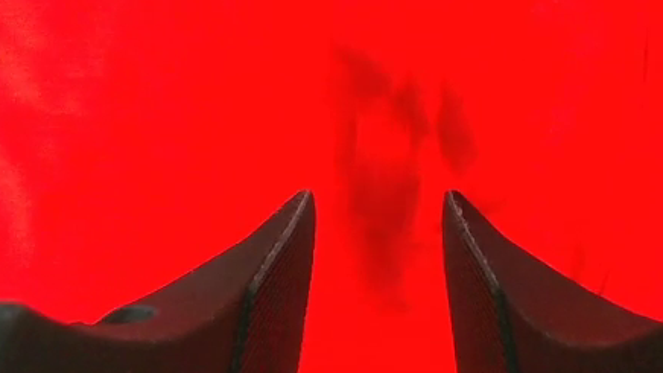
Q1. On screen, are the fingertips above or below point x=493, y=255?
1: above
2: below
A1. 1

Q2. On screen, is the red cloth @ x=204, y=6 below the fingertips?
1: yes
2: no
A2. 2

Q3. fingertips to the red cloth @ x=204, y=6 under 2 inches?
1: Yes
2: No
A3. 2

